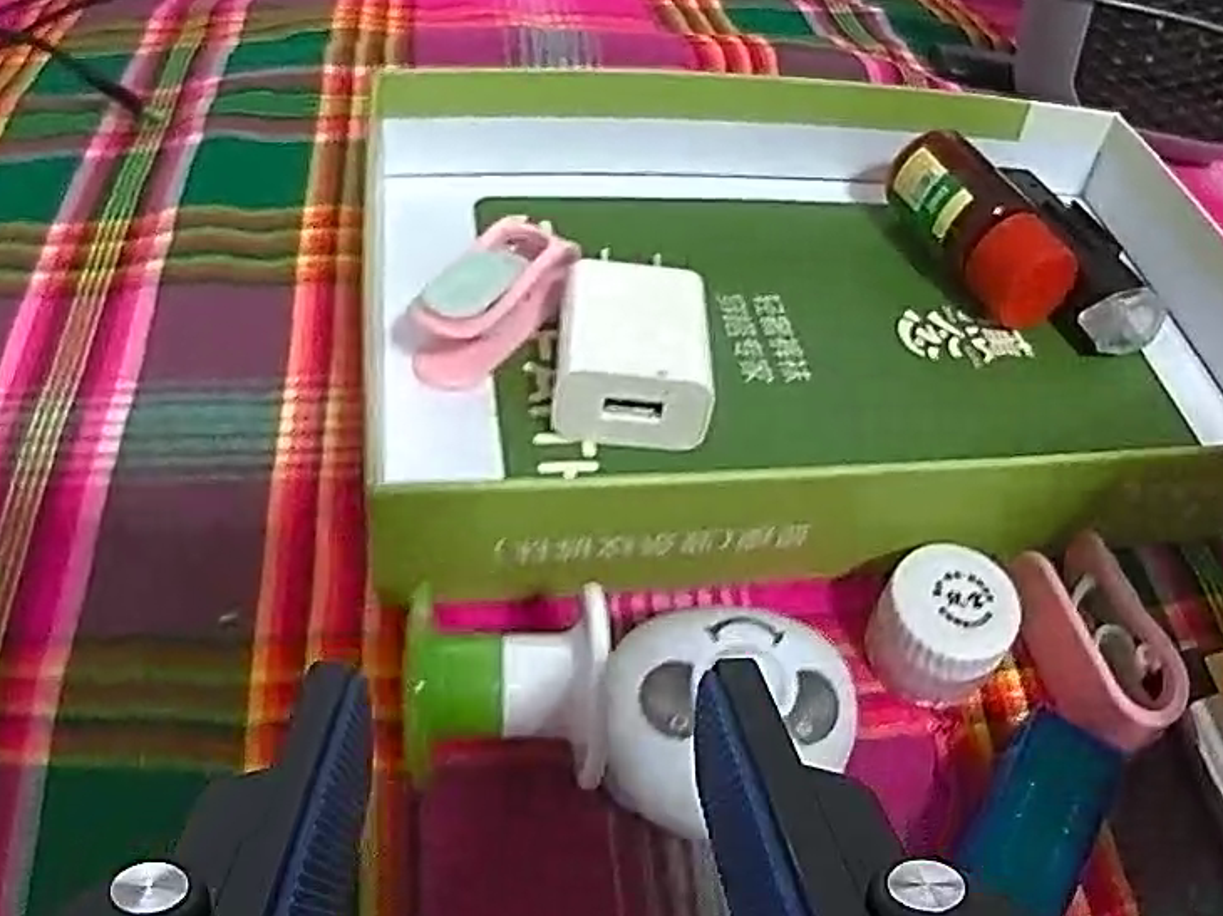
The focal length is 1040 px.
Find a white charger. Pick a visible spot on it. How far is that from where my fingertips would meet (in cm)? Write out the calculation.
Where the fingertips would meet: pixel (523, 692), depth ~ 13.1 cm
White charger: pixel (634, 339), depth ~ 21.4 cm
Ahead = object depth - fingertip depth = 21.4 - 13.1 = 8.3 cm
Right of the fingertips ~ 2.3 cm
Down from the fingertips ~ -5.2 cm
Distance = sqrt(ahead**2 + right**2 + down**2) = sqrt(8.3**2 + 2.3**2 + (-5.2)**2) = 10.1 cm
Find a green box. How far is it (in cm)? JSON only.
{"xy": [560, 528], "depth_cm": 17.6}
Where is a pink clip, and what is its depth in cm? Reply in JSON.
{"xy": [1118, 679], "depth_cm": 17.5}
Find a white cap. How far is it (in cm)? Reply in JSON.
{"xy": [942, 633], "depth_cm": 17.1}
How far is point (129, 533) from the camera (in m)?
0.20
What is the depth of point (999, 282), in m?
0.24
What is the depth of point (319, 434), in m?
0.22
